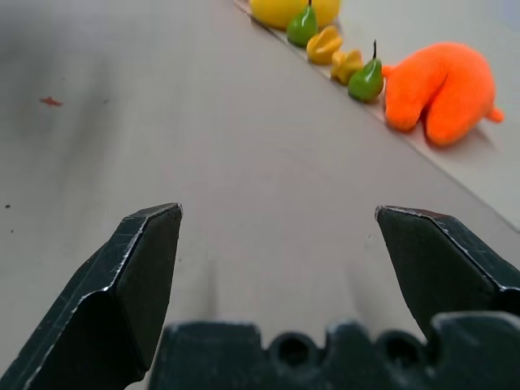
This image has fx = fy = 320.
Prompt: I'm curious how wide the orange plush at [439, 89] is. [inches]
Response: About 3.7 inches.

